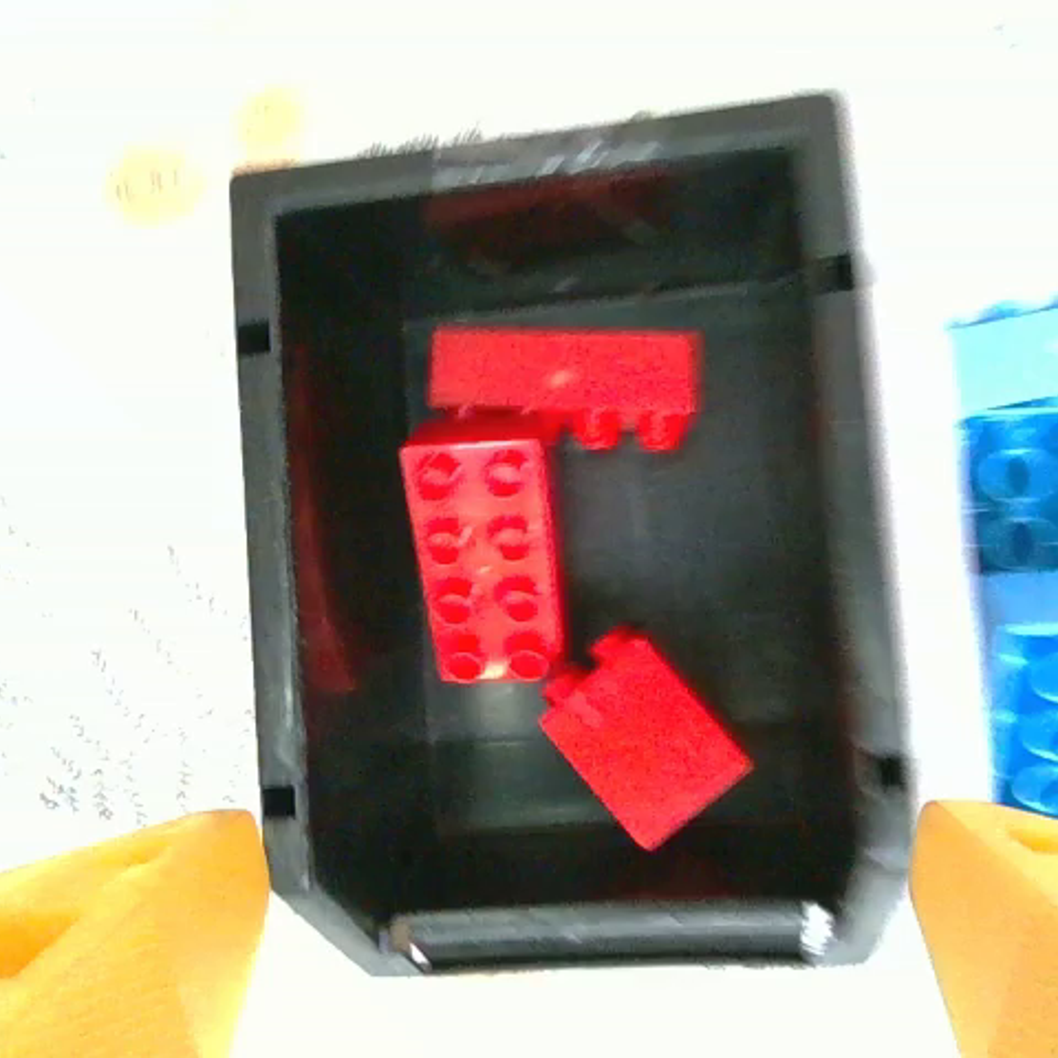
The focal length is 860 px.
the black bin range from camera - 9.0 inches
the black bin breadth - 4.7 inches
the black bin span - 7.1 inches
